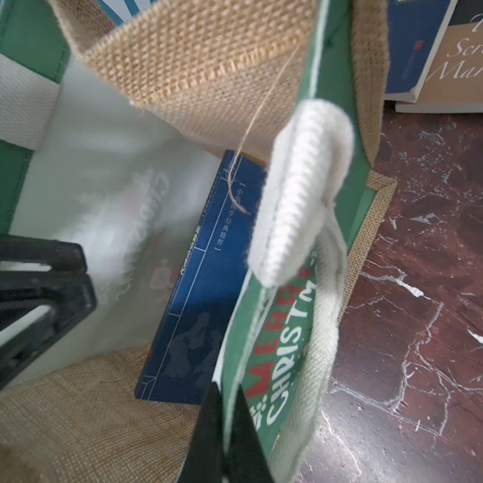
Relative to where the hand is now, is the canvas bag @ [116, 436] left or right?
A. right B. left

B

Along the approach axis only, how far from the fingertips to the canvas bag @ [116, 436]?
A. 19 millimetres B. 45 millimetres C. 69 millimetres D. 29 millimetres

B

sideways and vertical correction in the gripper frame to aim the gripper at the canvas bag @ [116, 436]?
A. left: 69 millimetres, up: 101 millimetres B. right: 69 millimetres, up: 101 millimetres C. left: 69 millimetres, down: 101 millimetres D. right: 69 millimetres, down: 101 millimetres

C

